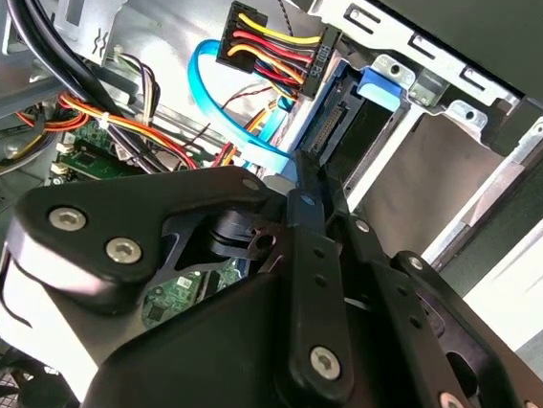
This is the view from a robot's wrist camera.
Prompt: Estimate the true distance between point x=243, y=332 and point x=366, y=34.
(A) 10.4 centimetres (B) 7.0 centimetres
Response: A

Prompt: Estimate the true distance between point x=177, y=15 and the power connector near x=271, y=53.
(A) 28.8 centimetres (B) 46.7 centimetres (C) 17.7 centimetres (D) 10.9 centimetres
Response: C

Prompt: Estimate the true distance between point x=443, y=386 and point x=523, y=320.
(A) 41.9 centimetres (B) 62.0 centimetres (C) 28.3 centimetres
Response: A

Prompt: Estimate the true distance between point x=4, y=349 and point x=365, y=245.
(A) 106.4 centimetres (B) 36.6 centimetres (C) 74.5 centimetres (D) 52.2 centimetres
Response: B

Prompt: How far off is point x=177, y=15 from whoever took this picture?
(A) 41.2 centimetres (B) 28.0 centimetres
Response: B

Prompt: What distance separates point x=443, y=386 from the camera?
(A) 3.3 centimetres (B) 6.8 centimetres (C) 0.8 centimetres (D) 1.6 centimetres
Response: B

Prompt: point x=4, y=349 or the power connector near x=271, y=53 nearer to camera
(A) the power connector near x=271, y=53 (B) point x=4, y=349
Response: A

